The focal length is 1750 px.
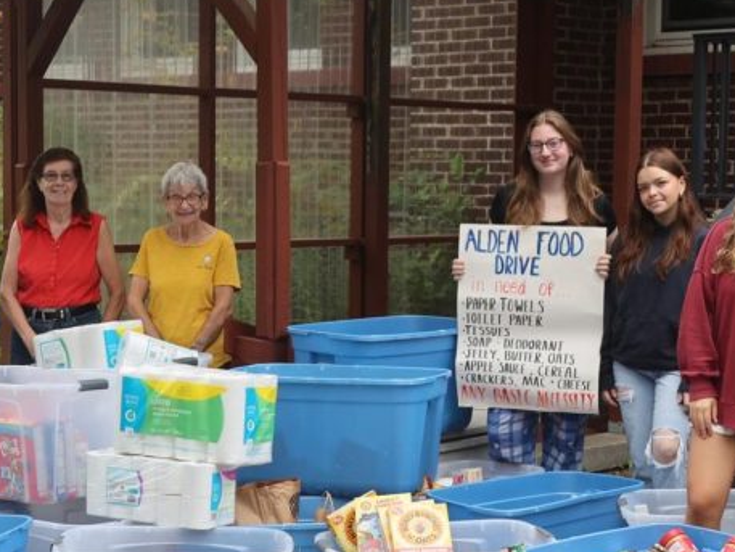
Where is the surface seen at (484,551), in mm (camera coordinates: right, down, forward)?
(385, 901, 5702)

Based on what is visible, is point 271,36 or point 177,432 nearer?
point 177,432

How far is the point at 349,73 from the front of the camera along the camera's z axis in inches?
366

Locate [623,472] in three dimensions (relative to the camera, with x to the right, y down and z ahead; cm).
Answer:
(122, 94, 833)

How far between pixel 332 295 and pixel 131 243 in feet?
3.88

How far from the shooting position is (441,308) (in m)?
9.82

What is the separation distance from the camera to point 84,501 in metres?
6.25

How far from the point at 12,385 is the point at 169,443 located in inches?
30.8

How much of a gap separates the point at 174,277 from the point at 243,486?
1216mm

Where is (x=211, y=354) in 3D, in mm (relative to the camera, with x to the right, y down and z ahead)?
(-626, 317, 7022)

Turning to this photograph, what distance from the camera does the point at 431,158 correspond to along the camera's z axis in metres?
9.95

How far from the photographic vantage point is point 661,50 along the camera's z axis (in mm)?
11061

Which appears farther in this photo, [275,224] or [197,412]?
[275,224]

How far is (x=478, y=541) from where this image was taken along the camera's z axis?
18.8 feet

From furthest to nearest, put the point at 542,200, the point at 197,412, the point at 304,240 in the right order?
the point at 304,240 > the point at 542,200 > the point at 197,412

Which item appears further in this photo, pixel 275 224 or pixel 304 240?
pixel 304 240

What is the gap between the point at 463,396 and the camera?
707 centimetres

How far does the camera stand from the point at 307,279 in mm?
9251

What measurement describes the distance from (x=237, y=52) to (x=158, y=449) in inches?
145

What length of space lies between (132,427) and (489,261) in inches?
71.3

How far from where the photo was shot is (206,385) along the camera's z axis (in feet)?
18.6

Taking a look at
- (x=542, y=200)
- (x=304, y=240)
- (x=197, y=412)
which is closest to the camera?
(x=197, y=412)

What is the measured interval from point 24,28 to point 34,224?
155 cm
